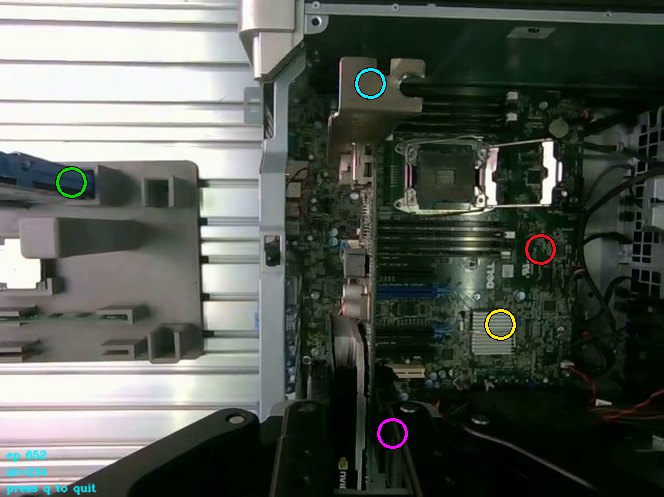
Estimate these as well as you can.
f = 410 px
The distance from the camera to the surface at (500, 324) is 16.4 inches.
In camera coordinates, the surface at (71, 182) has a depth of 13.7 inches.
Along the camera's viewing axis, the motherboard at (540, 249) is 16.4 inches out.
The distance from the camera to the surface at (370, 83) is 4.6 inches.
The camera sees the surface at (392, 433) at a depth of 3.9 inches.
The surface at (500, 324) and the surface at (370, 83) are 14.3 inches apart.
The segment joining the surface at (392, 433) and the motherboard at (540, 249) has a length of 14.9 inches.
